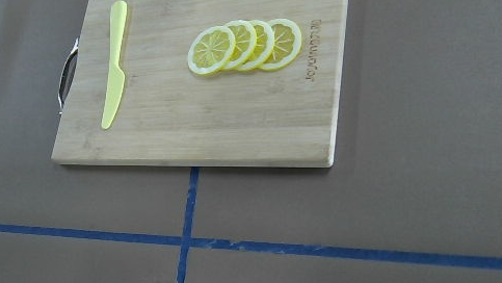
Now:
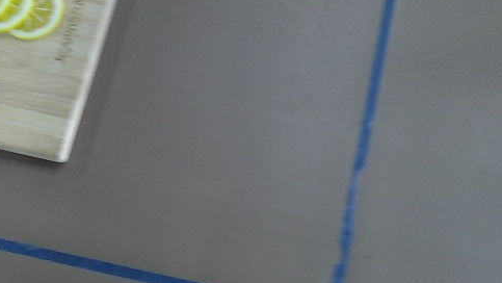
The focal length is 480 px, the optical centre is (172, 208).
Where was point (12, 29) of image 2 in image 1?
[262, 64]
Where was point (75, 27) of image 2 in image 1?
[317, 47]
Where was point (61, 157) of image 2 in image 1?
[330, 161]
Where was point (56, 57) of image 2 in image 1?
[306, 77]
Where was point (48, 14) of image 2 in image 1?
[290, 43]
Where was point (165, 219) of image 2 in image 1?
[449, 197]
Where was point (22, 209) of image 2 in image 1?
[300, 214]
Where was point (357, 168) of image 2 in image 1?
out of view
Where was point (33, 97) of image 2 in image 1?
[293, 114]
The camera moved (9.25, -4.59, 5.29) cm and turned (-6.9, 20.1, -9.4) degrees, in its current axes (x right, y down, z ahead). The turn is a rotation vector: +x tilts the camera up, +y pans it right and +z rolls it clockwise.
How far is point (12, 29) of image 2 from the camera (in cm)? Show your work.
In image 1: (262, 64)
Lens distortion: small
With the camera's turn undone = (262, 64) rotated by (6.9, -20.1, 9.4) degrees = (121, 4)
Shift in x = 121 - 12 = 109 px
Pixels from centre = 121 - 172 = -51 px
Depth = (focal length * move right - pixels from centre * move ahead) / shift = (480 * 9.25 - (-51) * 5.29) / 109 = (4440 - (-269.79)) / 109 = 4709.79 / 109 = 43.2 cm
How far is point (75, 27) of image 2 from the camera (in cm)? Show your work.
In image 1: (317, 47)
Lens distortion: small
With the camera's turn undone = (317, 47) rotated by (6.9, -20.1, 9.4) degrees = (176, 2)
Shift in x = 176 - 75 = 101 px
Pixels from centre = 176 - 172 = 4 px
Depth = (focal length * move right - pixels from centre * move ahead) / shift = (480 * 9.25 - 4 * 5.29) / 101 = (4440 - 21.16) / 101 = 4418.84 / 101 = 43.8 cm
